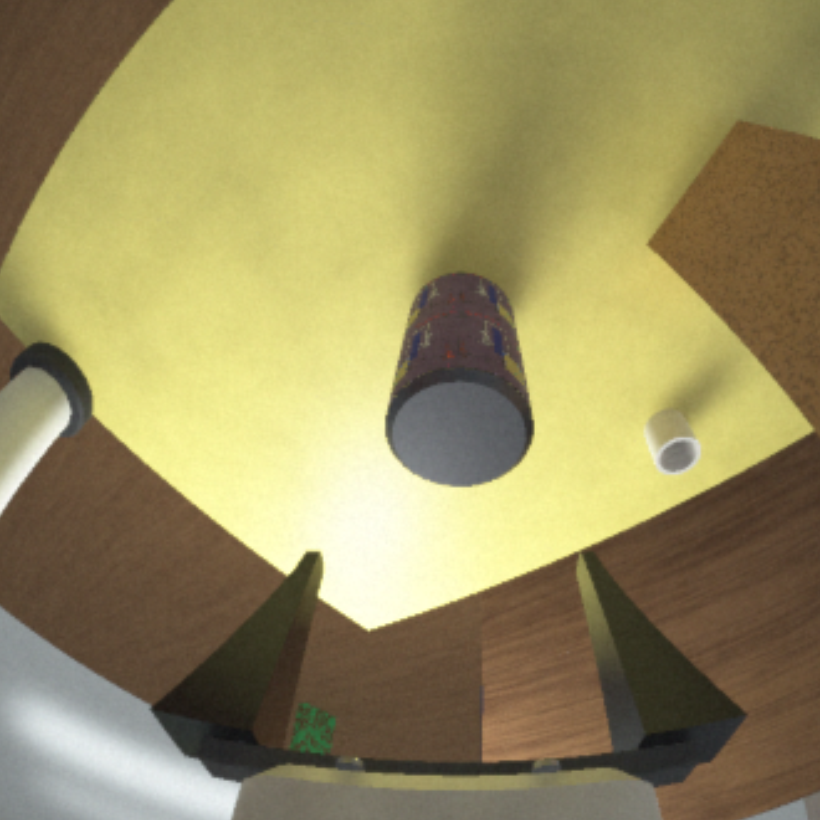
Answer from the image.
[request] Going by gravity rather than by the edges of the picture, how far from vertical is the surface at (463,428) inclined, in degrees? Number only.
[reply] 90
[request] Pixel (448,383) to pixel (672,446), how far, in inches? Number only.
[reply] 9.3
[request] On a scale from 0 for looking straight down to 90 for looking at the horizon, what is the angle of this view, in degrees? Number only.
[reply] 36
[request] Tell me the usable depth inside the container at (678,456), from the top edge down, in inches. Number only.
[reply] 1.2
